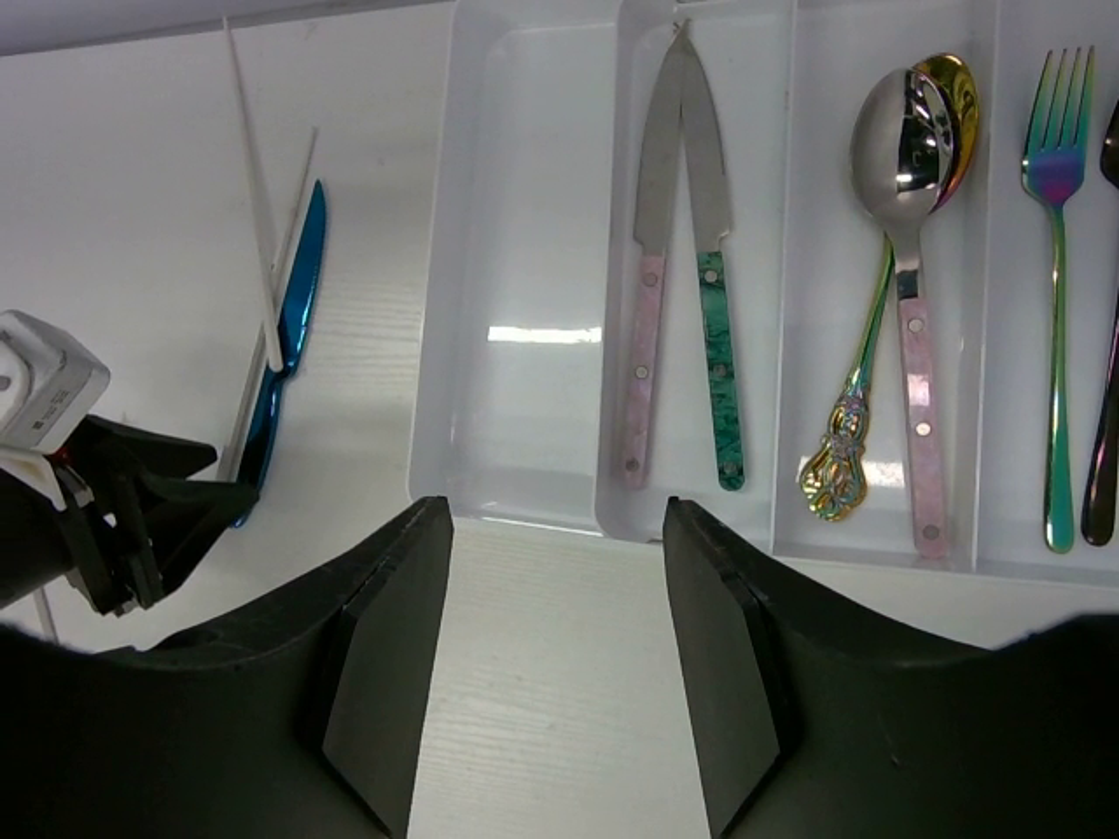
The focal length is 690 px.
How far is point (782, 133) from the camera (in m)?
0.334
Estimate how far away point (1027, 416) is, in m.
0.300
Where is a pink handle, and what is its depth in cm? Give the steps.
Location: (651, 289)
Edge pixels: (630, 486), (650, 256)
Span in the image = sqrt((650 - 630)^2 + (486 - 256)^2) = 231 px
Real span: about 11.6 cm
Depth = focal length * real span / span in the image = 690 * 11.6 / 231 = 34.6 cm
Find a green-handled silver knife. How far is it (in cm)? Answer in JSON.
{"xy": [682, 109], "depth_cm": 34.6}
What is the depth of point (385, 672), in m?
0.097
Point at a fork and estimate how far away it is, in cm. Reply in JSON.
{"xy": [1055, 156], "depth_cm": 29.6}
